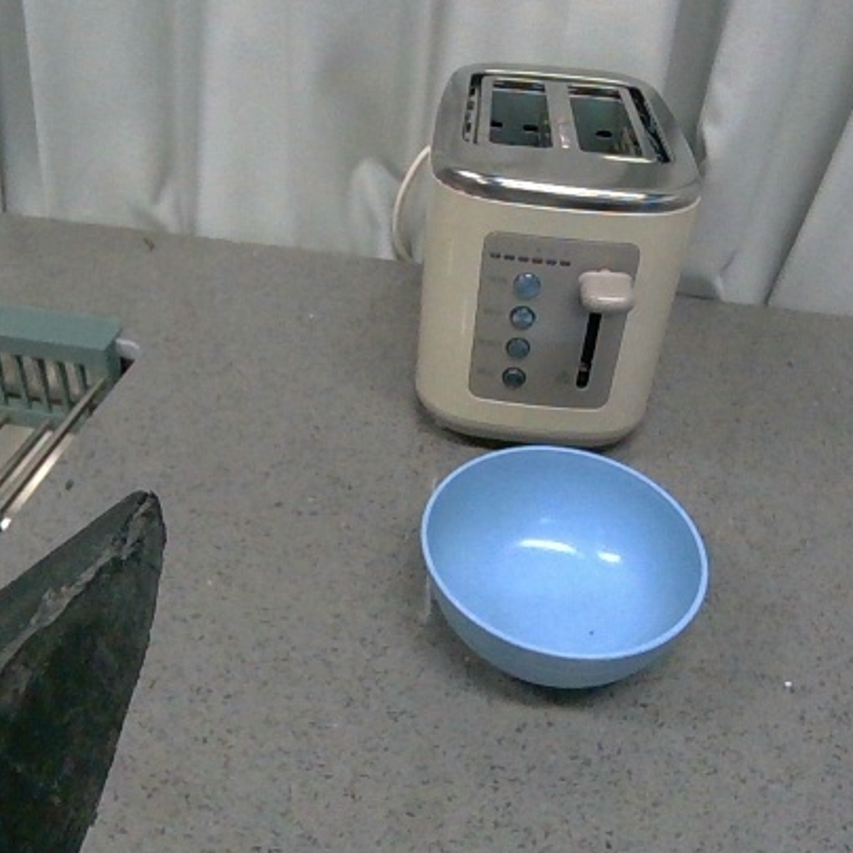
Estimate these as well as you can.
Query: distance left right from fingers to the blue bowl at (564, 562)? In mm, please.
Result: Right by 66 millimeters.
Query: How far off is the toaster from the hand's fingertips? In mm, please.
Result: 364 millimeters.
Query: Determine the vertical component, in the gripper camera image, of the blue bowl's offset from the gripper's pointing line. In mm, please.
Result: Down by 253 millimeters.
Query: How far is the blue bowl beyond where the jaws currently end, along the gripper axis? In mm, please.
Result: 264 millimeters.
